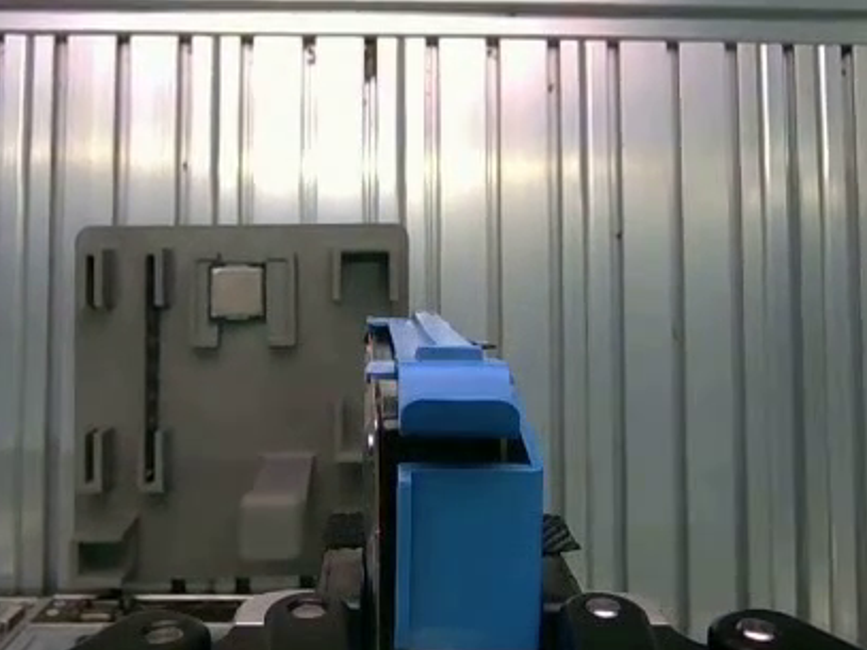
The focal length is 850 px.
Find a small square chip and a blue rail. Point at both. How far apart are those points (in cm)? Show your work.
Small square chip: pixel (246, 297), depth ≈ 52.1 cm
Blue rail: pixel (459, 525), depth ≈ 11.2 cm
Gap in the image plane ≈ 9.5 cm
Depth gap = 52.1 − 11.2 = 40.9 cm
Straight-line distance = √(gap in the image plane² + depth gap²) = √(9.5² + 40.9²) = 42.0 cm
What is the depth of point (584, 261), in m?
0.55
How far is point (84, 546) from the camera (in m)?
0.49
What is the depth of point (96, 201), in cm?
53.8
